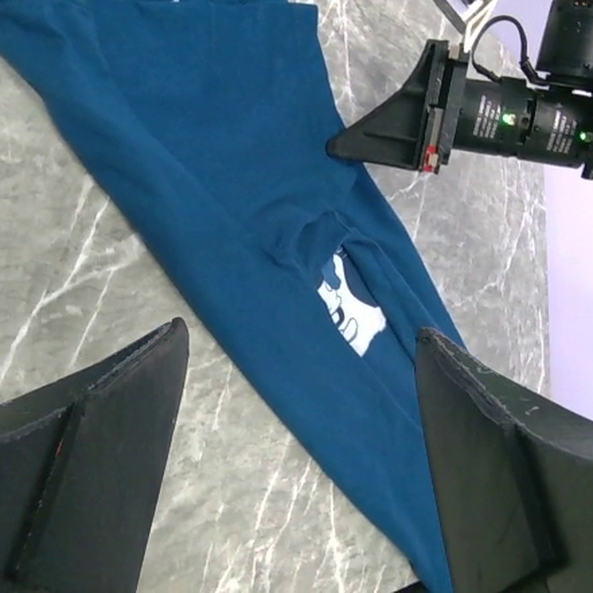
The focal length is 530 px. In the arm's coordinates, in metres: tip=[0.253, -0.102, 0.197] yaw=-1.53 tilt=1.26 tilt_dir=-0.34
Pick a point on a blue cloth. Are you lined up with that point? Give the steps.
Blue cloth: pixel (171, 61)
Spot straight below the gripper: (37, 352)
Offset right in the image: about 0.054 m
Offset up in the image: about 0.188 m
Image right, in the arm's axes = (cos(yaw), sin(yaw)) = (cos(-1.53), sin(-1.53)) = (0.041, -0.999)
Image up, in the arm's axes = (-sin(yaw), cos(yaw)) = (0.999, 0.041)
Move = offset right * image right + offset up * image up = 0.054 * (0.041, -0.999) + 0.188 * (0.999, 0.041) = (0.190, -0.046) m
Goal = tip + move = (0.253, -0.102) + (0.190, -0.046) = (0.443, -0.148) m
Distance to move = sqrt(0.190^2 + (-0.046)^2) = 0.195 m
Lined up (within 0.02 m)? 0.195 >= 0.02, so no
